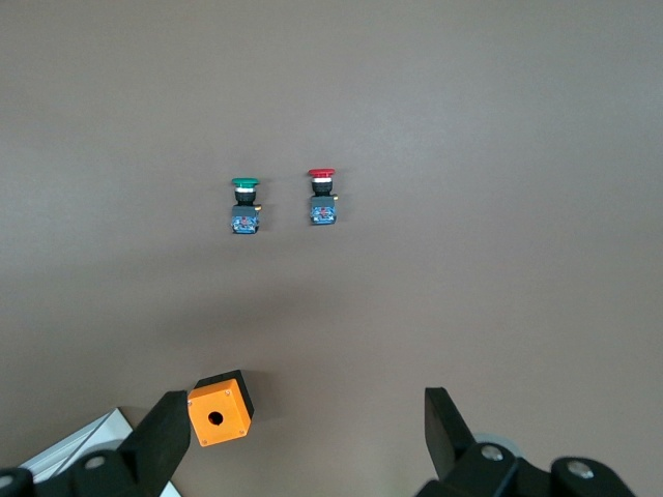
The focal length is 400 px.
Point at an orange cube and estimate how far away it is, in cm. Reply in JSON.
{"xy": [218, 408], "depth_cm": 57.9}
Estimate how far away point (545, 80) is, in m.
0.563
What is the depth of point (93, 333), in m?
0.627
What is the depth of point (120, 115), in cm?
57.2
